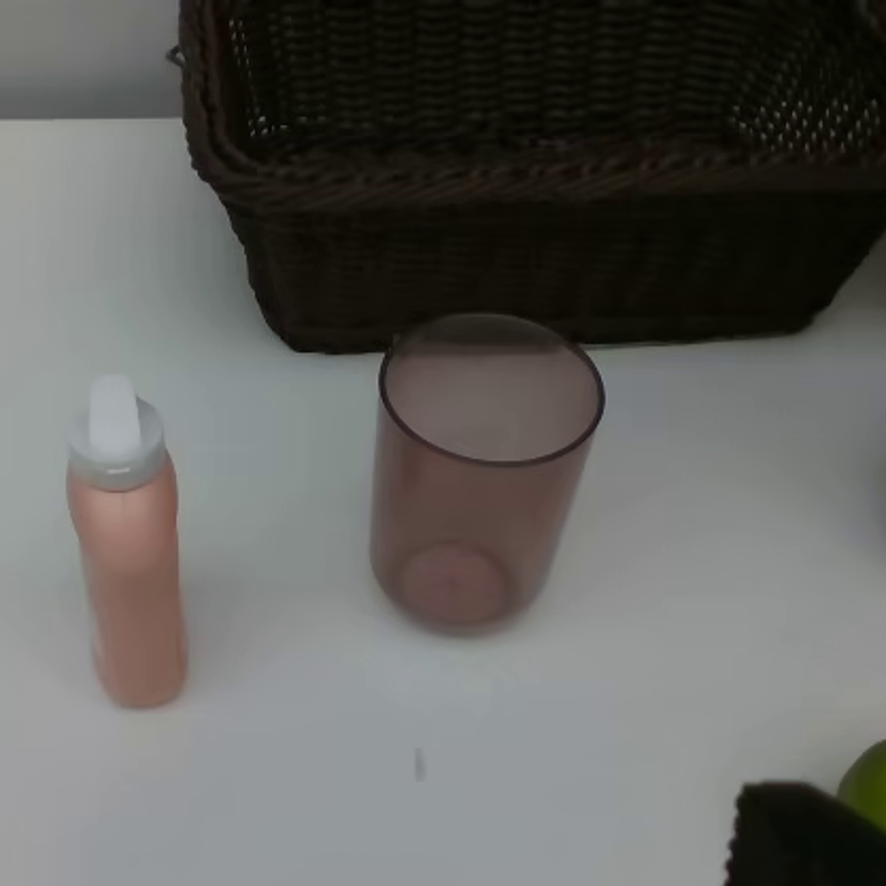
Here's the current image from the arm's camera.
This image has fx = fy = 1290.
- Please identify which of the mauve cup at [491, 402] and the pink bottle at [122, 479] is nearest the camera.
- Of the pink bottle at [122, 479] and the mauve cup at [491, 402], the one nearer the lens is the pink bottle.
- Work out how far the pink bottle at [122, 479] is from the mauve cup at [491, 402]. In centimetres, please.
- The pink bottle at [122, 479] and the mauve cup at [491, 402] are 13.9 centimetres apart.
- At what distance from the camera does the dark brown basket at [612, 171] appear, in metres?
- The camera is separated from the dark brown basket at [612, 171] by 0.465 metres.
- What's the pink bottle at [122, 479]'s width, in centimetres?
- The pink bottle at [122, 479] is approximately 2.9 centimetres in width.
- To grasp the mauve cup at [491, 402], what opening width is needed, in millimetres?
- Side to side, the width of the mauve cup at [491, 402] is about 62 millimetres.
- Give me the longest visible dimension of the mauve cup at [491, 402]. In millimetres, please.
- The object referred to as the mauve cup at [491, 402] is roughly 107 millimetres long.
